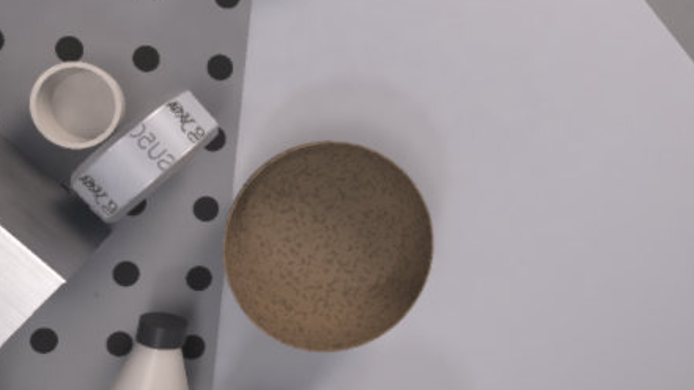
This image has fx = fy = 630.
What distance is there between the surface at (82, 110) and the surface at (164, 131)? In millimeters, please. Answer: 95 mm
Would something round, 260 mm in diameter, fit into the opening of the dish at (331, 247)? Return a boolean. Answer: false
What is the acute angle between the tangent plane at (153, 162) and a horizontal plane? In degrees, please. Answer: 7°
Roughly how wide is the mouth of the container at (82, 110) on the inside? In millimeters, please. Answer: 44 mm
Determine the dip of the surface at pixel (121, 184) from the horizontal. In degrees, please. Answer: 20°
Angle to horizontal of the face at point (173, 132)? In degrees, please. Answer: 33°
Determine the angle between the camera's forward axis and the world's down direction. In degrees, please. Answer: 13°
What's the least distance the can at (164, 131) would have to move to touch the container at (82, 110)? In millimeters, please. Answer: 5 mm
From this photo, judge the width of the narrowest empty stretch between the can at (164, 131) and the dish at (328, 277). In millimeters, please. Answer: 32 mm
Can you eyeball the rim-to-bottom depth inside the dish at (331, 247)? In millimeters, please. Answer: 38 mm
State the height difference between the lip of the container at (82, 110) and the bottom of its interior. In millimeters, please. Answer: 27 mm
